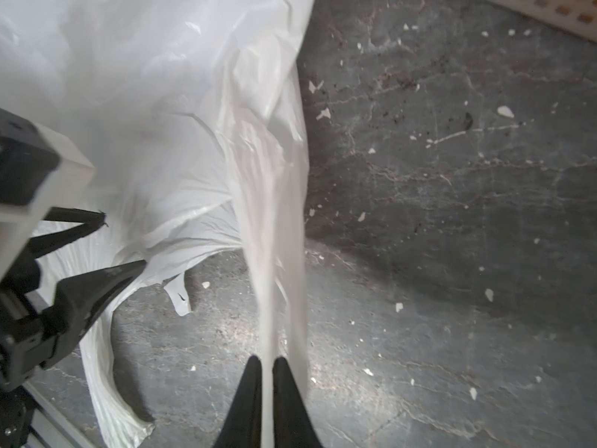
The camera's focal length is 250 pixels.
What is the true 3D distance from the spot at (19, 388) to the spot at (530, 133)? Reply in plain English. Going straight from the spot at (19, 388) to the spot at (530, 133) covers 55.8cm.
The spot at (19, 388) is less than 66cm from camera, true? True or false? true
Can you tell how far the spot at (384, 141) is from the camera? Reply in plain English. Looking through the camera, the spot at (384, 141) is about 18.6cm away.
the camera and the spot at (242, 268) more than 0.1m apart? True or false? true
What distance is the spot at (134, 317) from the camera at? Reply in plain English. Along the camera's viewing axis, the spot at (134, 317) is 24.0cm out.
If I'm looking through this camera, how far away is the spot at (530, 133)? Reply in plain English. In this image, the depth of the spot at (530, 133) is roughly 16.4cm.
